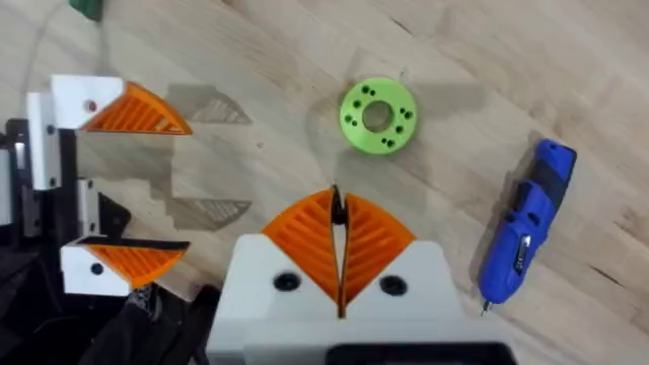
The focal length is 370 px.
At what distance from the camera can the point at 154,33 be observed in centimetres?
43.8

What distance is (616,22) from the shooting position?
16.81 inches

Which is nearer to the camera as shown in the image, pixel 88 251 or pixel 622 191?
pixel 88 251

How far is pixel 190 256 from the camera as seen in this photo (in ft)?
1.621

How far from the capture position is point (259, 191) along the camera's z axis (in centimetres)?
47.4

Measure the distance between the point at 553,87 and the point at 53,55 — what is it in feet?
1.977

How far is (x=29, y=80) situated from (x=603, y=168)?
71.9 centimetres

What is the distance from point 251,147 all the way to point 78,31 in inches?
9.63

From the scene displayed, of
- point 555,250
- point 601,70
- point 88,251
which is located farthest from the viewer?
point 555,250

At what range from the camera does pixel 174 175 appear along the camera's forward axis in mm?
473

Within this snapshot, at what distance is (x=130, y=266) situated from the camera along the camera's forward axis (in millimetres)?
291

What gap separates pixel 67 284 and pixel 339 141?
11.97 inches

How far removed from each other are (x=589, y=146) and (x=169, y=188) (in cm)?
52.9

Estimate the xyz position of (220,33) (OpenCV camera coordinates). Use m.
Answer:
(-0.127, -0.169, 0.436)

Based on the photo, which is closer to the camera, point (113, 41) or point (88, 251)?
point (88, 251)

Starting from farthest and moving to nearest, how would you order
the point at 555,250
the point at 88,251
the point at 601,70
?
the point at 555,250
the point at 601,70
the point at 88,251

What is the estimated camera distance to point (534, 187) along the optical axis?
1.420 feet

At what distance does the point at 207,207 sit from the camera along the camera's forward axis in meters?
0.480

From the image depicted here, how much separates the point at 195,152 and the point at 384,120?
0.786ft

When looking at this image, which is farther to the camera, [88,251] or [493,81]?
[493,81]

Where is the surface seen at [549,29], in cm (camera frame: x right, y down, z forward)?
(25.5, -17.1, 42.9)

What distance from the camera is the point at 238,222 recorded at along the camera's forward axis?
19.03 inches

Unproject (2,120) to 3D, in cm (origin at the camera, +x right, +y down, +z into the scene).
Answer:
(-41.1, -7.2, 46.6)
